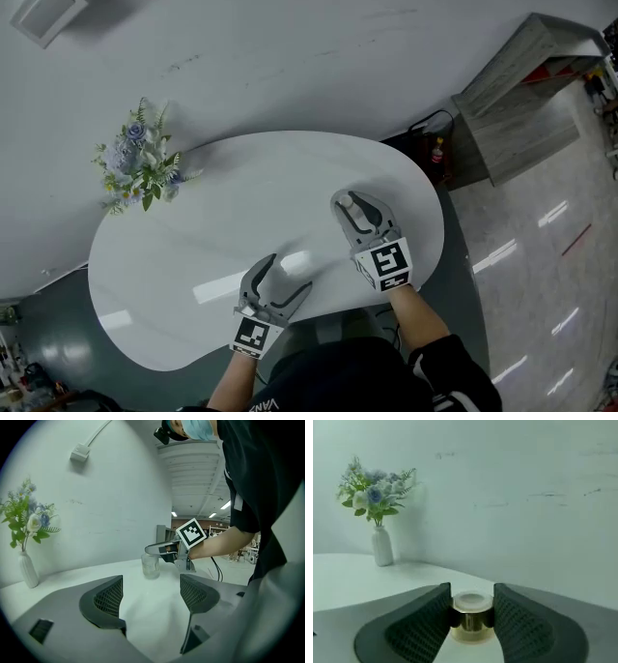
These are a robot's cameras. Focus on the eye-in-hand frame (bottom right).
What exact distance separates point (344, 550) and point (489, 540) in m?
0.820

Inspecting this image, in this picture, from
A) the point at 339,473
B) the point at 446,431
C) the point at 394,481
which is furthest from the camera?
the point at 339,473

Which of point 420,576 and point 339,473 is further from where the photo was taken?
point 339,473

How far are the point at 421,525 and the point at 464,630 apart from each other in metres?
0.446

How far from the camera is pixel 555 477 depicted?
331 millimetres

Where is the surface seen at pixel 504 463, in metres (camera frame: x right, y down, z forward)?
(0.100, -0.197, 0.368)

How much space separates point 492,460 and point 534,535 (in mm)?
225

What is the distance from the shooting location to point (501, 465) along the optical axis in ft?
1.222

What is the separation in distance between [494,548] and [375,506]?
330 mm

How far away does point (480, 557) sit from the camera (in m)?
0.463

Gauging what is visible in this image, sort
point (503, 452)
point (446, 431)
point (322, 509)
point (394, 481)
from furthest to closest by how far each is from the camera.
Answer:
point (322, 509) > point (394, 481) > point (446, 431) > point (503, 452)

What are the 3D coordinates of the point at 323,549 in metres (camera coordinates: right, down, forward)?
(-0.975, 0.105, 0.936)

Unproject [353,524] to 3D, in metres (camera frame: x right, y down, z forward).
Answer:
(-0.539, -0.063, 0.695)

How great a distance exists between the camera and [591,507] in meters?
0.319

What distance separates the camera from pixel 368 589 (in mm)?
407

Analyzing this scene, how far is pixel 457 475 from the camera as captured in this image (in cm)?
42.5

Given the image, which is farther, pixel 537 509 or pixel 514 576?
pixel 514 576

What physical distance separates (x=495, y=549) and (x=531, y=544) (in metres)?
0.095

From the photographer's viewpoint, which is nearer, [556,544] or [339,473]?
[556,544]

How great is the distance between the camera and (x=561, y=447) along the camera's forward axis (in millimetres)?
304

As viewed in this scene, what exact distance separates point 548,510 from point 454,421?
364 millimetres

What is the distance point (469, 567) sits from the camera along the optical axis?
19.14 inches

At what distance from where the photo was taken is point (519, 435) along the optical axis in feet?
1.089
